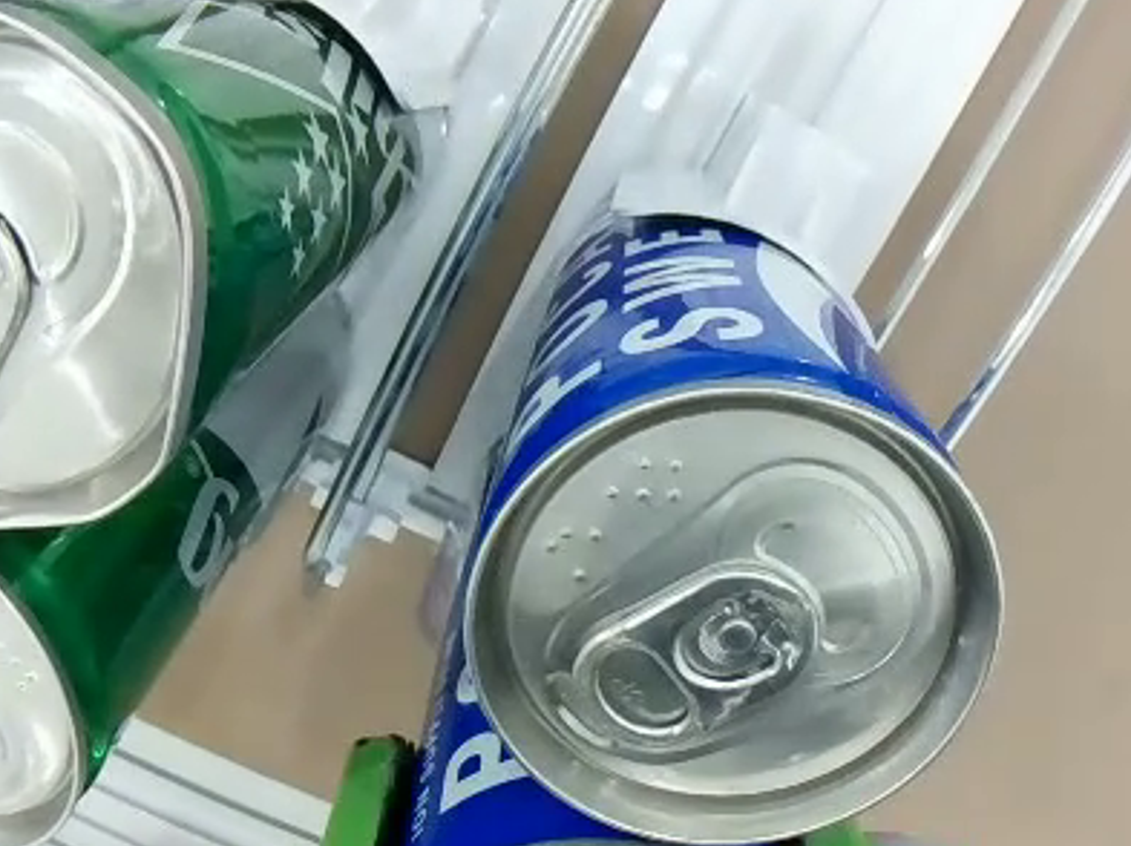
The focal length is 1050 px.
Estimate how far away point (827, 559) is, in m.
0.088
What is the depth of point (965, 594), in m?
0.090
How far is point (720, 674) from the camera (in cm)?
9.1
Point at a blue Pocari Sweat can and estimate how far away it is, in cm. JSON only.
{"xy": [735, 599], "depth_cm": 8.8}
